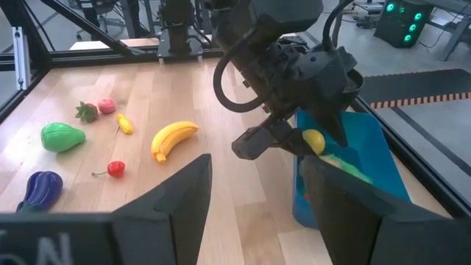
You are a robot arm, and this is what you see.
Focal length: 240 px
Which object has less sideways clearance from the picture's right border, the lemon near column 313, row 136 or the purple eggplant?
the lemon

Using column numbers that increase to the right, is the column of the lemon the bigger number compared with the purple eggplant?
yes

To slide the shallow teal-blue plastic container near column 366, row 154 toward the centre of the photo, which side of it should you push on, left or right?
right

